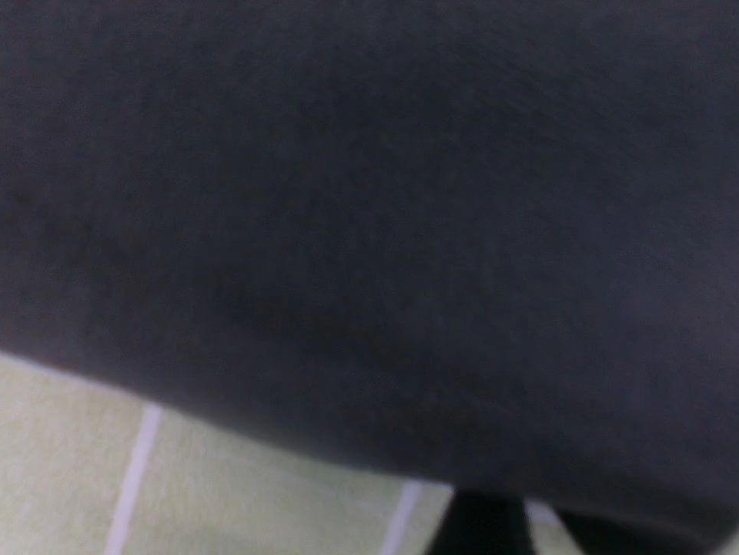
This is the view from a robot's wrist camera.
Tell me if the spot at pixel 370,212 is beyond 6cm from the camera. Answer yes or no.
yes
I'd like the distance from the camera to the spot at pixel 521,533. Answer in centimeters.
8.3
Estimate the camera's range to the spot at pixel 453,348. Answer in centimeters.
11.5
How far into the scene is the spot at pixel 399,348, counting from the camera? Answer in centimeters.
11.5
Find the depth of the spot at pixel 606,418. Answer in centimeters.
11.5
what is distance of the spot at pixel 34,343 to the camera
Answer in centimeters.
12.0
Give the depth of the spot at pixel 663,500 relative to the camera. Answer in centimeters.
11.8
